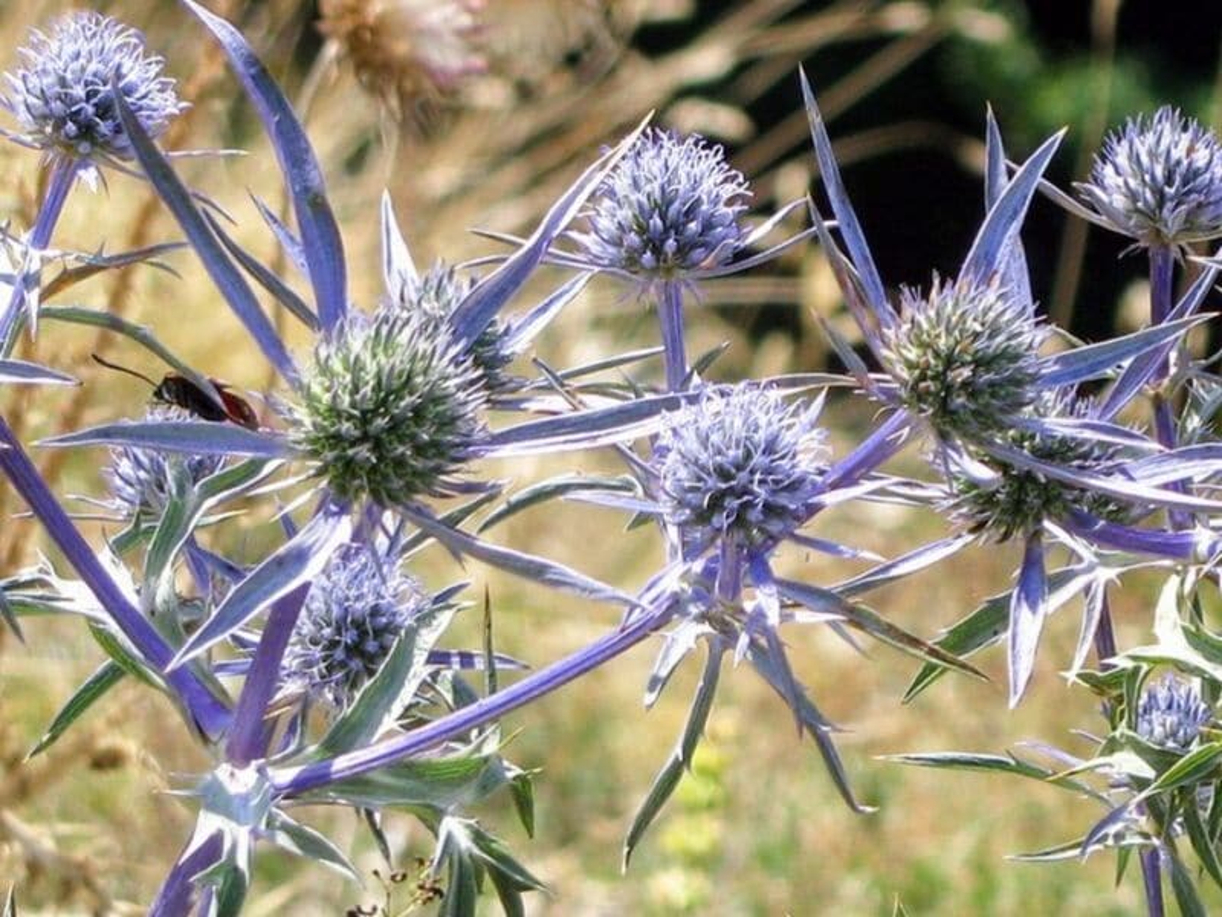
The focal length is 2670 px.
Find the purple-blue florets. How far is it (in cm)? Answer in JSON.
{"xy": [666, 210], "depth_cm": 30.1}
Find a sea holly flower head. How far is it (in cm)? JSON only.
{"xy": [388, 408], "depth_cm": 26.9}
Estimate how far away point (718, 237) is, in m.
0.302
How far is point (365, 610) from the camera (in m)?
0.295
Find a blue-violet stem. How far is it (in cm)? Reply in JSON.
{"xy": [471, 712], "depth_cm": 26.0}
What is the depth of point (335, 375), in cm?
26.9
